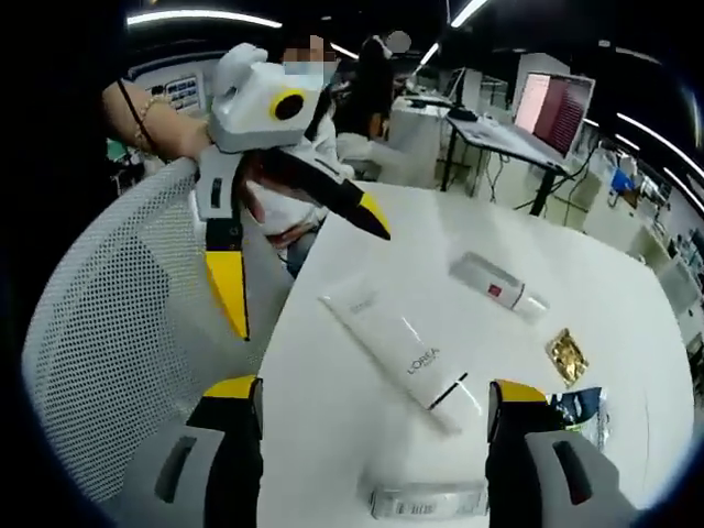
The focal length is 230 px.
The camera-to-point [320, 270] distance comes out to 10.7 in.
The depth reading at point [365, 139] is 54.2 in.
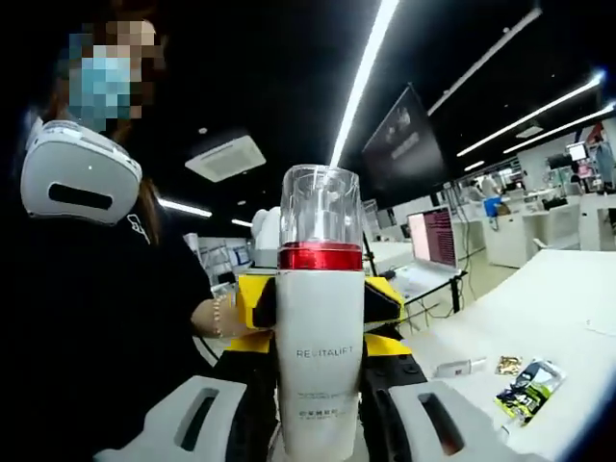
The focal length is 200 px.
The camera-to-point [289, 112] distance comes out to 93.5 in.
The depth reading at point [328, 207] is 3.5 in.
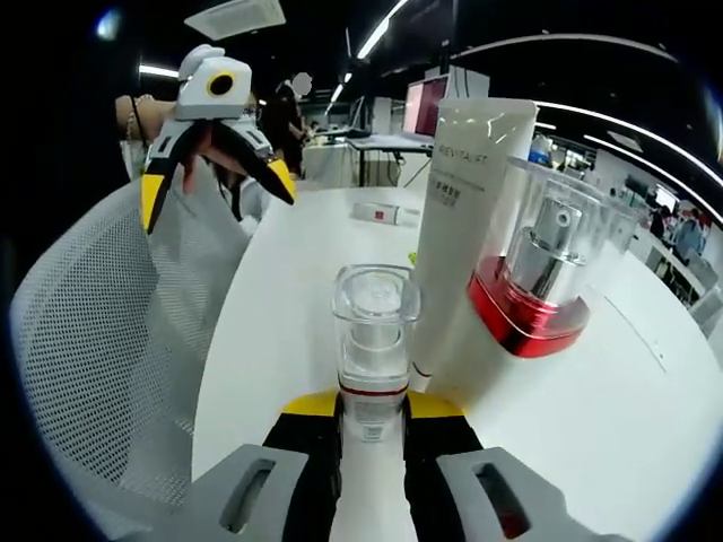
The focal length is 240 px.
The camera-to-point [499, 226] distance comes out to 3.0 in.
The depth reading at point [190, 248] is 9.7 in.
